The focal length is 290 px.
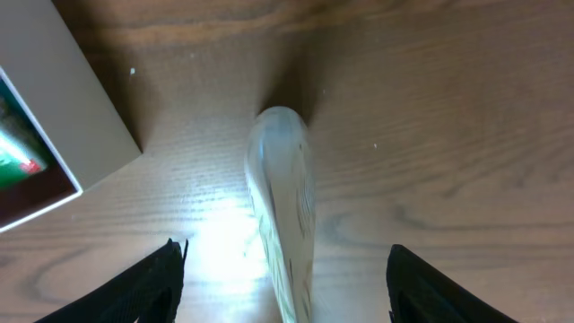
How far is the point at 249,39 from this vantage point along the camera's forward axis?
252 mm

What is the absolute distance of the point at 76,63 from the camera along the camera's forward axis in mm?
236

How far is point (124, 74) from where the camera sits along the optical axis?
25.7 cm

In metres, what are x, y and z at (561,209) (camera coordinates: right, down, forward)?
(0.294, 0.052, 0.305)

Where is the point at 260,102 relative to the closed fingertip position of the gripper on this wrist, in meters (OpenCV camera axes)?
(-0.022, -0.087, 0.173)

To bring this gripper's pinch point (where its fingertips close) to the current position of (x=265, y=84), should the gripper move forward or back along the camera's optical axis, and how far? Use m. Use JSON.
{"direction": "forward", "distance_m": 0.168}

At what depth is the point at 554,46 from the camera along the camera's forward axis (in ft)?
0.853

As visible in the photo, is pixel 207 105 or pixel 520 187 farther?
pixel 520 187

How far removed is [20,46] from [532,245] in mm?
492

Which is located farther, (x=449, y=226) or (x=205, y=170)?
(x=449, y=226)

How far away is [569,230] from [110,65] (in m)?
0.492

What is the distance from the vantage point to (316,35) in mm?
252

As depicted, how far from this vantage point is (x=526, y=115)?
0.908 feet

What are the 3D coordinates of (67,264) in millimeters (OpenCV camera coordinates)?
(-233, 112, 309)

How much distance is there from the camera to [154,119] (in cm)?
26.9

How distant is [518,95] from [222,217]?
0.309 metres

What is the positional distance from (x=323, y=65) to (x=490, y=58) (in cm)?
15.2

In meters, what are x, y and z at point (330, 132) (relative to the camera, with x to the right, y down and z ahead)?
(0.044, -0.026, 0.277)

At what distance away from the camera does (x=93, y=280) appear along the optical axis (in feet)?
1.036

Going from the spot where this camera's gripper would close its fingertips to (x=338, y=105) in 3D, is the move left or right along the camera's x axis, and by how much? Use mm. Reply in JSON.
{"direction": "right", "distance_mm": 50}

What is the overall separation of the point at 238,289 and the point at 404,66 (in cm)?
28.5

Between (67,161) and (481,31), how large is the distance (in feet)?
1.120

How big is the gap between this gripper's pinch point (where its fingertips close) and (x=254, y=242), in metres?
0.221

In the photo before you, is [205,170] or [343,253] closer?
[205,170]

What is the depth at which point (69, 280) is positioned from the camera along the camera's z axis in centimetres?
31.5
